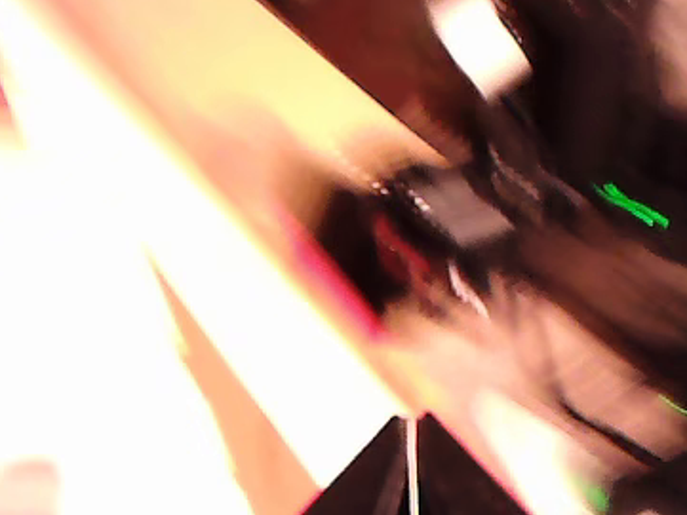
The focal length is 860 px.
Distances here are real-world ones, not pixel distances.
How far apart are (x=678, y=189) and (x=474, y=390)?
0.655 feet

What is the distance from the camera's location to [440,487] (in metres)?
0.104

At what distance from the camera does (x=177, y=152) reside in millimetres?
530

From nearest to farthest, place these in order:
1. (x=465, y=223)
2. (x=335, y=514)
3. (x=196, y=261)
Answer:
(x=335, y=514), (x=465, y=223), (x=196, y=261)

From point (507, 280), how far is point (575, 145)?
94 millimetres

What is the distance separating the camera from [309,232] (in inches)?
21.70

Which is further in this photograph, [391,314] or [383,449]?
[391,314]

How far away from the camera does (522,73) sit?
39.8 centimetres

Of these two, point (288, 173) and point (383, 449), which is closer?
point (383, 449)

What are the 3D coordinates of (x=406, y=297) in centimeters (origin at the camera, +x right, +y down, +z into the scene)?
(2.9, 1.9, 40.2)

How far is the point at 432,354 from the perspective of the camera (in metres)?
0.541

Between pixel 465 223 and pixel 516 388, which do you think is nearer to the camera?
pixel 465 223

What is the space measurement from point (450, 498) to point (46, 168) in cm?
41.3

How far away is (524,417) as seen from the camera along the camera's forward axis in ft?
1.809

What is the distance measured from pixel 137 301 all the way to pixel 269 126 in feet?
0.664

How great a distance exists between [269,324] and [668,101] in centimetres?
23.6

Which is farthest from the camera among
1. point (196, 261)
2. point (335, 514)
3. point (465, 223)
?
point (196, 261)

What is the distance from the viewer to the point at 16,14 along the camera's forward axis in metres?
0.536

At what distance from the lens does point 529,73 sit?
0.402 metres

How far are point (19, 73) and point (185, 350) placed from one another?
0.655 feet

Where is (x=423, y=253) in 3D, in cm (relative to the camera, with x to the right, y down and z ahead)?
(3.5, -0.2, 37.9)

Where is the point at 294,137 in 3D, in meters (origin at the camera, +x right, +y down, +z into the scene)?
(-0.035, -0.085, 0.607)

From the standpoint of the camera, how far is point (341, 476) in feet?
0.360
